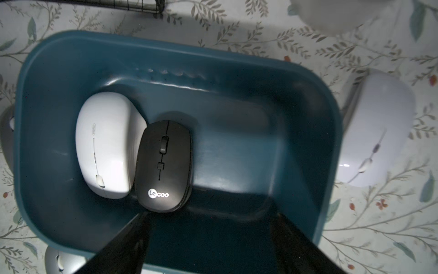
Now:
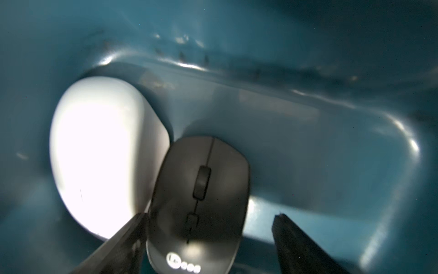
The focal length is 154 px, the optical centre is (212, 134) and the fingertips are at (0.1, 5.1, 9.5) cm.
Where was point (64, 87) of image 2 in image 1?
[84, 99]
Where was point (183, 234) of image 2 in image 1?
[156, 175]
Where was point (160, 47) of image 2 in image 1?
[139, 74]
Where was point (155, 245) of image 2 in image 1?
[141, 187]
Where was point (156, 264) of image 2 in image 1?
[143, 201]
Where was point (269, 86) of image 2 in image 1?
[202, 90]
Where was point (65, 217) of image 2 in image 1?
[82, 183]
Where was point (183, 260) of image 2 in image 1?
[158, 192]
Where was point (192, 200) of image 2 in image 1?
[159, 155]
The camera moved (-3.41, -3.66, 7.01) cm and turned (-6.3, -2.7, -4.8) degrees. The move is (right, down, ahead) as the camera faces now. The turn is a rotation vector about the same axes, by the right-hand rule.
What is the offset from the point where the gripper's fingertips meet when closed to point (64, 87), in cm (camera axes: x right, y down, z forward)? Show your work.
Match in image 1: (84, 99)
Lens distortion: small
With the camera's turn undone = (84, 99) rotated by (6.3, 2.7, 4.8) degrees = (96, 72)
Shift in x = 96 − 64 = 32 px
Pixels from centre = 96 − 212 = -116 px
Depth = (focal length × move right − pixels from centre × move ahead) ÷ shift = (154 × (-3.41) − (-116) × 7.01) ÷ 32 = (-525.14 − (-813.16)) ÷ 32 = 288.02 ÷ 32 = 9.0 cm
Right of the camera ≈ -8.7 cm
Down from the camera ≈ -2.6 cm
From the fingertips = (right, down, depth) − fingertips = (-8.7, -2.6, 9.0) − (0.1, 5.1, 9.5) = (-8.8, -7.7, -0.5) cm
Would the fingertips close on that exact spot? no
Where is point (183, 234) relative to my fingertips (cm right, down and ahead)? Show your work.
Match in image 1: (156, 175)
Lens distortion: small
With the camera's turn undone = (156, 175) rotated by (6.3, 2.7, 4.8) degrees = (163, 153)
Shift in y = 153 − 234 = -81 px
Pixels from centre = 153 − 134 = 19 px
Depth = (focal length × move down − pixels from centre × move ahead) ÷ shift = (154 × (-3.66) − 19 × 7.01) ÷ (-81) = (-563.64 − 133.19) ÷ (-81) = -696.83 ÷ (-81) = 8.6 cm
Right of the camera ≈ -1.6 cm
Down from the camera ≈ 5.2 cm
From the fingertips = (right, down, depth) − fingertips = (-1.6, 5.2, 8.6) − (0.1, 5.1, 9.5) = (-1.7, 0.1, -0.9) cm
Would the fingertips close on that exact spot? yes
